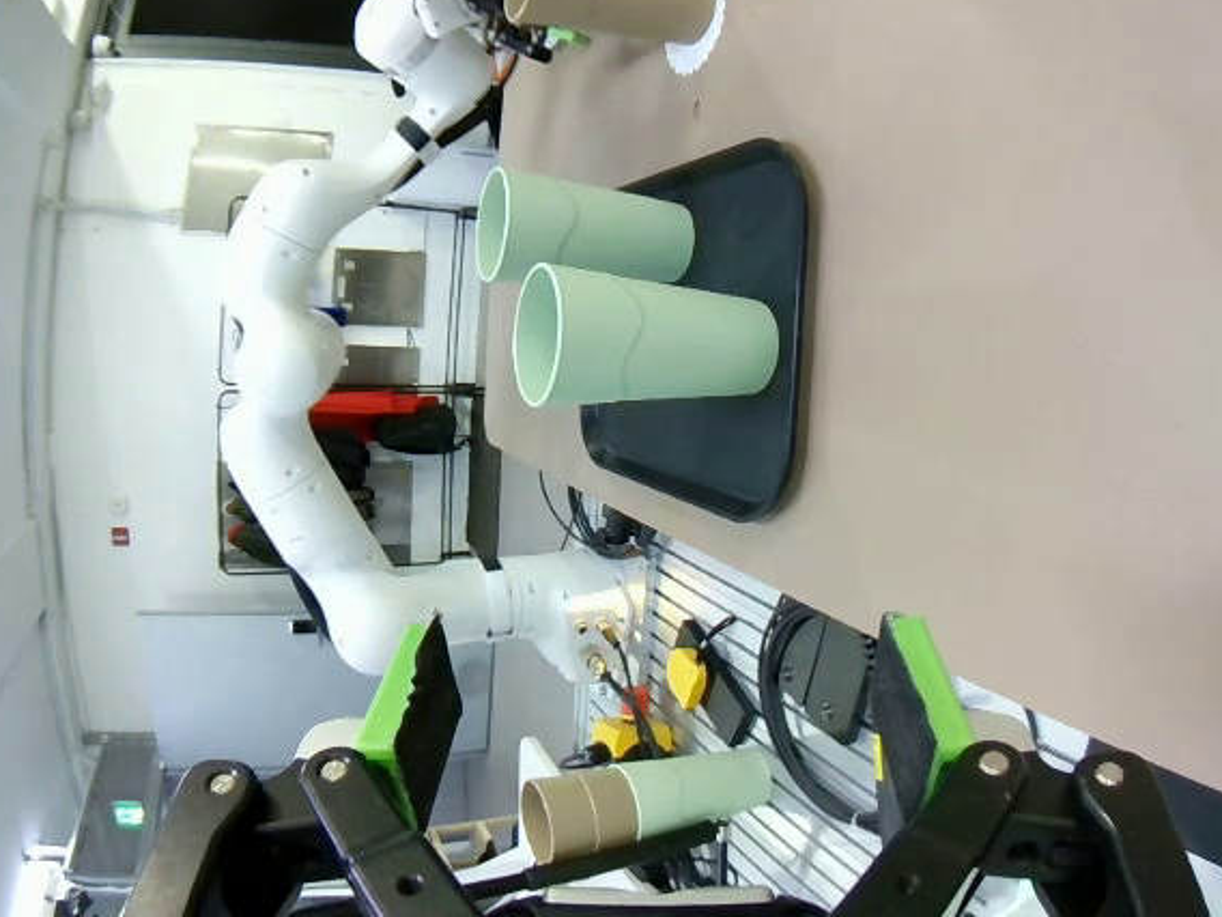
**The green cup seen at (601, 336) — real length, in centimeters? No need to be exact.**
Approximately 17 cm

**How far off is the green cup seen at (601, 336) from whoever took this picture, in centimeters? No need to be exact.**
Approximately 44 cm

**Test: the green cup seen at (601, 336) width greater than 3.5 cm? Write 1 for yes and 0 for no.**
1

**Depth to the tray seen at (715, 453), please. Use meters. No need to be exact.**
Approximately 0.58 m

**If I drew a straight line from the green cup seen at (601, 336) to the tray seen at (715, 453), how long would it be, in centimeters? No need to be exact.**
Approximately 18 cm

